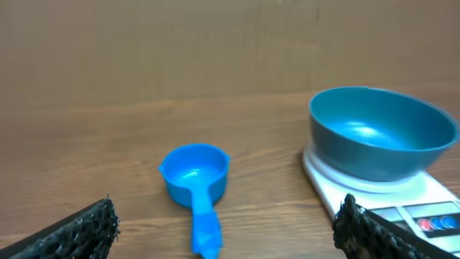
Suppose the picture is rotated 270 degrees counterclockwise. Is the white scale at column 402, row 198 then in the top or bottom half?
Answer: Bottom
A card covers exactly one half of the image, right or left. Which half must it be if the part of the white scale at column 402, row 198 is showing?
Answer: Left
